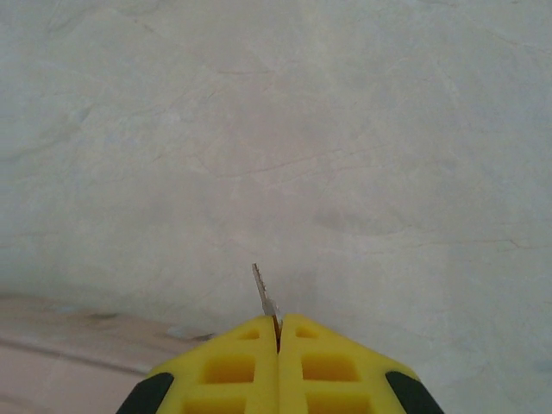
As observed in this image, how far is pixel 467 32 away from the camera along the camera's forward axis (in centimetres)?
20.9

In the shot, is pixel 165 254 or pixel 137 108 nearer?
pixel 165 254

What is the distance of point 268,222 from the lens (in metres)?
0.186

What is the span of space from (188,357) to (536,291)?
7.24 inches

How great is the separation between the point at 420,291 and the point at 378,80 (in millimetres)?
124

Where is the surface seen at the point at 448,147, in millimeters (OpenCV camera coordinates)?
(100, -34, 192)

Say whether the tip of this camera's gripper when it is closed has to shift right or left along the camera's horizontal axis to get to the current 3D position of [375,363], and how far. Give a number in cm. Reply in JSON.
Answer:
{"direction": "right", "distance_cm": 1.9}

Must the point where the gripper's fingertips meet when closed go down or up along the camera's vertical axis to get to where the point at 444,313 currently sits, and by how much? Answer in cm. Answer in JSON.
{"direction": "down", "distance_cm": 1.9}

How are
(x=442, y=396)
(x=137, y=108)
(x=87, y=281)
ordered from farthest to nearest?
1. (x=137, y=108)
2. (x=87, y=281)
3. (x=442, y=396)

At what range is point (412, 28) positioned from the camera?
211mm

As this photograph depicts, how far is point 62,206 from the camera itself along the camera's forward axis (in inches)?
7.65

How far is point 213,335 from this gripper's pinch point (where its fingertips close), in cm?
9.0

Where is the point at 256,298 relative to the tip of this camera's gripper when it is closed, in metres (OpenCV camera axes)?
(-0.010, 0.012, 0.084)

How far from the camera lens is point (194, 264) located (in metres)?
0.183

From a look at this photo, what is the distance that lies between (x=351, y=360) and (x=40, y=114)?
232 mm

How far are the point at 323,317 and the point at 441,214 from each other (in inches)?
3.34

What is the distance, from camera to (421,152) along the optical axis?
0.630 feet

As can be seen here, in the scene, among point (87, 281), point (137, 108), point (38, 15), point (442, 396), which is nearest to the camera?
point (442, 396)

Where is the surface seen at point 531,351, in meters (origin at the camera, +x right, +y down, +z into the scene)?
(0.128, 0.071, 0.165)

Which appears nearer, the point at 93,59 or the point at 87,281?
the point at 87,281

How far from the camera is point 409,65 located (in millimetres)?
205

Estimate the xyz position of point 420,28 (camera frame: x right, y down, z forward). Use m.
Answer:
(0.093, -0.113, 0.211)

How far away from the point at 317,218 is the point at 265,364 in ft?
0.408

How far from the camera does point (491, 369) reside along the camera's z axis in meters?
0.164

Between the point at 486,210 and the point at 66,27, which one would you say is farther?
the point at 66,27

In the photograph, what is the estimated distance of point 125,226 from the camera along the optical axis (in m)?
0.190

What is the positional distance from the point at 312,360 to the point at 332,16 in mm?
215
